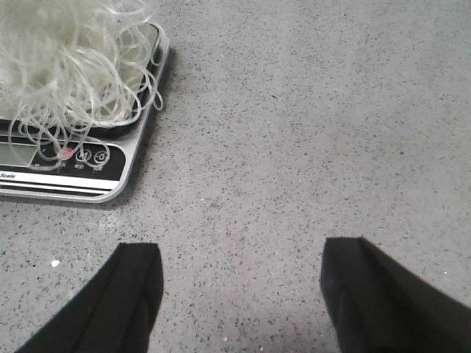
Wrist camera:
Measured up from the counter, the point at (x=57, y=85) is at 0.04 m.
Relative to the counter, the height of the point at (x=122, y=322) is 0.17 m.
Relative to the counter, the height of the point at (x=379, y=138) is 0.00 m.
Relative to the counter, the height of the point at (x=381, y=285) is 0.17 m.
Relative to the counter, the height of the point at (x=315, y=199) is 0.00 m.
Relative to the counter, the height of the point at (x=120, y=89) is 0.04 m.
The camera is 0.25 m above the counter.
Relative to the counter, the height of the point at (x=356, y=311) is 0.17 m.
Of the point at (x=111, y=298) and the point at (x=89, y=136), the point at (x=111, y=298) is higher.
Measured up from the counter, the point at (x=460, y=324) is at 0.18 m.
